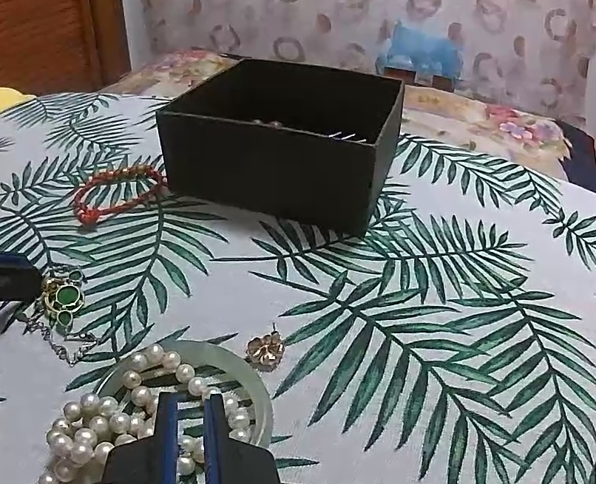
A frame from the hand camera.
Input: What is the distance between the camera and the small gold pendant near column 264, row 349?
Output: 0.184 m.
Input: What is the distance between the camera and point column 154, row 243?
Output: 0.241 m.
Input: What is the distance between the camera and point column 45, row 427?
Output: 0.147 m.
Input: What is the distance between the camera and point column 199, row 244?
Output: 0.242 m.
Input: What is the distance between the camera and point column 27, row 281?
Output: 0.192 m.
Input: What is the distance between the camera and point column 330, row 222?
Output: 0.254 m.
